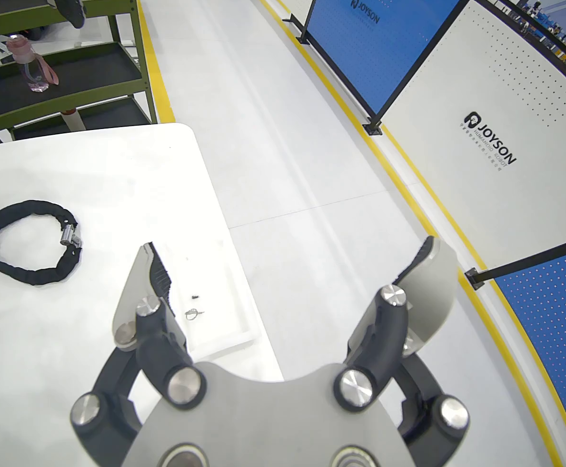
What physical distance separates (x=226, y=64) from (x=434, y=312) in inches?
93.47

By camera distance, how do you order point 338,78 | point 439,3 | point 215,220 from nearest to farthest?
point 215,220 < point 439,3 < point 338,78

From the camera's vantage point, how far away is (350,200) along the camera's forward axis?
1.617 metres

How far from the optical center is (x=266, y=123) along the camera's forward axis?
5.561 ft

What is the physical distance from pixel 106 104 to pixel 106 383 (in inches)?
68.29

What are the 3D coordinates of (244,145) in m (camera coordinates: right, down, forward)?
(-0.273, -0.593, 1.532)

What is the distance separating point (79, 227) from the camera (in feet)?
1.637

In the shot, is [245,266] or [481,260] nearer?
[245,266]

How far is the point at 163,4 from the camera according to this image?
199.7 cm

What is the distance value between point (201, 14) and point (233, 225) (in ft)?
7.730

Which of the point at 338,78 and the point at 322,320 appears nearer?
the point at 322,320

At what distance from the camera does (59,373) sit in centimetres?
38.3

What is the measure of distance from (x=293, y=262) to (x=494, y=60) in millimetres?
1692

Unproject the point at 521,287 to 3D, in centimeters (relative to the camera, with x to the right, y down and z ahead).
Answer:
(161.0, 36.8, 144.9)

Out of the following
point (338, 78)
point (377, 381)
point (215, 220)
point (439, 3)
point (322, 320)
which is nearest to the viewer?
point (377, 381)

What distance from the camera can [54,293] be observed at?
1.422 ft

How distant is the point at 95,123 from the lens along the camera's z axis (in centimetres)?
117.6

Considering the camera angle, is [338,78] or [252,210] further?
[338,78]

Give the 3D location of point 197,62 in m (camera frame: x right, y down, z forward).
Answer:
(-0.702, -1.389, 1.760)

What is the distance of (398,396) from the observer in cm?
113.8

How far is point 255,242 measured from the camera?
1.263m

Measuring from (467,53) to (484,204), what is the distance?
3.250 feet

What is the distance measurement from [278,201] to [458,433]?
1393 mm
